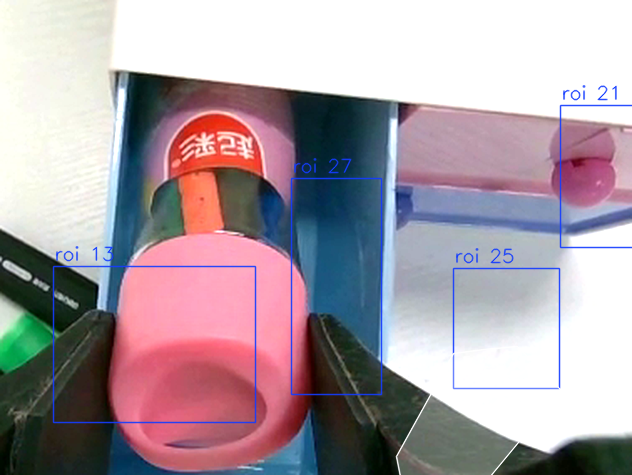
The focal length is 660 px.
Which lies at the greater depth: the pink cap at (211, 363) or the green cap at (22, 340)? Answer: green cap
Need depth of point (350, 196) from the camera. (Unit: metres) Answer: 0.201
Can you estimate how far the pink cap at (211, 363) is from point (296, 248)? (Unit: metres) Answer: 0.043
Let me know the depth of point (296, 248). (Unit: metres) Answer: 0.156
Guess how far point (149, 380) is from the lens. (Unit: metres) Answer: 0.121
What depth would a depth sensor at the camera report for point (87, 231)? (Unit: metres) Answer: 0.299
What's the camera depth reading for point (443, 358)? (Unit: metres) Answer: 0.330
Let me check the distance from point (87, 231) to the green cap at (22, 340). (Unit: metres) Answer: 0.059
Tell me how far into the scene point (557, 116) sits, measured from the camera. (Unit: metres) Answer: 0.182
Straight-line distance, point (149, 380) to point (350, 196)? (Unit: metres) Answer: 0.098
